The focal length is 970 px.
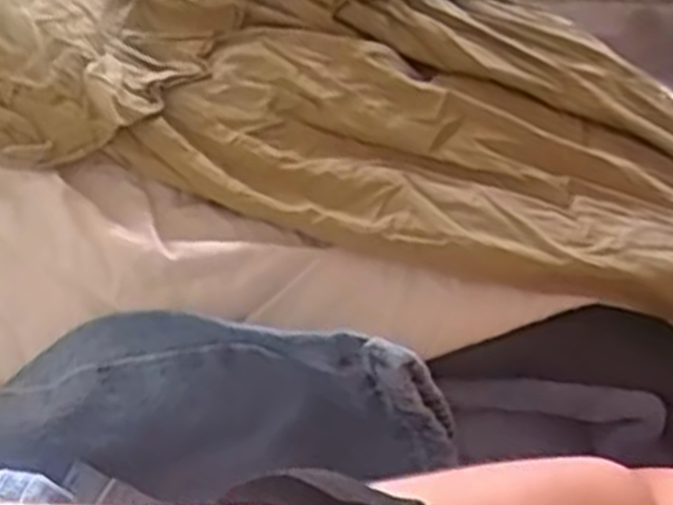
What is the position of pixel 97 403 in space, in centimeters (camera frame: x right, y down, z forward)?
(-10.1, 6.4, 40.9)

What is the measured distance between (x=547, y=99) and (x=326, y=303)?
180 millimetres

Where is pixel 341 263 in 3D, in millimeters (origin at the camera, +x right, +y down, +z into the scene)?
(2, 5, 441)

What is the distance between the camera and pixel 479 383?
0.433 meters

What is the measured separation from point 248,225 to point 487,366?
128 millimetres

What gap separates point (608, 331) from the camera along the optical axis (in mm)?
445

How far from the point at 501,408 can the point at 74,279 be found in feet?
0.650

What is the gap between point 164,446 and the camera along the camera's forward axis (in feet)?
1.366

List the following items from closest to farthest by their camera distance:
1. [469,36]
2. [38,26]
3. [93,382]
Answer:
[93,382] → [38,26] → [469,36]

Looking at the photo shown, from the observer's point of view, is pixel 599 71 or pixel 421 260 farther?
pixel 599 71

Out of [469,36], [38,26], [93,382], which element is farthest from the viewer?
[469,36]

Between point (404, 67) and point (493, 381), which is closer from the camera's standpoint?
point (493, 381)

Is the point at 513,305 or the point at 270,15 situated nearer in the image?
the point at 513,305

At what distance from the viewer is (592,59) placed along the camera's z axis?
0.560m

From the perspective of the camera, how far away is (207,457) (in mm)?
421

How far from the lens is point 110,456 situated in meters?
0.409

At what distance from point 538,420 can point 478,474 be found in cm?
11.6

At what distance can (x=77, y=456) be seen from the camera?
1.327 ft

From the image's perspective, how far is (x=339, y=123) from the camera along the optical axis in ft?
1.563

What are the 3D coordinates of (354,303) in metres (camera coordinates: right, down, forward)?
(0.008, 0.022, 0.431)

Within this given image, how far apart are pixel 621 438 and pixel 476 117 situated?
17.0 centimetres

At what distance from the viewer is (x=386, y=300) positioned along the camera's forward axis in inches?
17.20

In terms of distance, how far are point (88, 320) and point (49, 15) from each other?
0.167 metres
